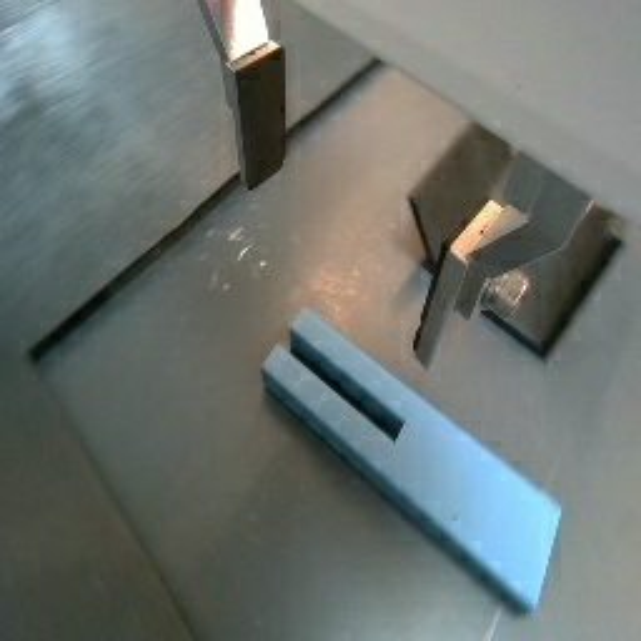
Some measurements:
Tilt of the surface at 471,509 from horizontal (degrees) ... 0
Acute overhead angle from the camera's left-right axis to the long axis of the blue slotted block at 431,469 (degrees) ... 36
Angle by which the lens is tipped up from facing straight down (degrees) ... 37
